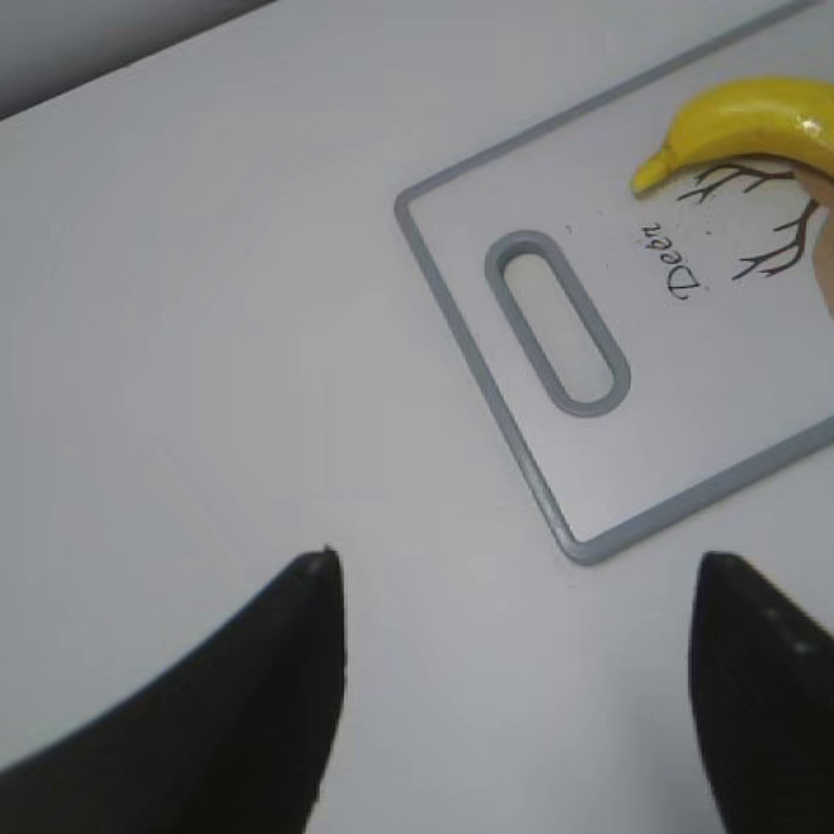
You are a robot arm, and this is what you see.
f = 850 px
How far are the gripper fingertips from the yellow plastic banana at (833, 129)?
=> 34.8 centimeters
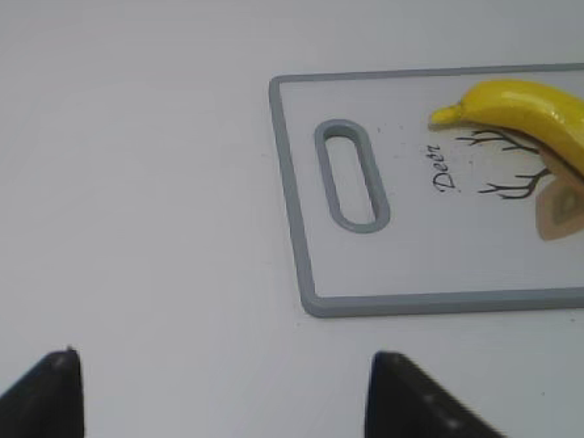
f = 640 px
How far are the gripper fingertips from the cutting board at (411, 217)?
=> 33.7 centimeters
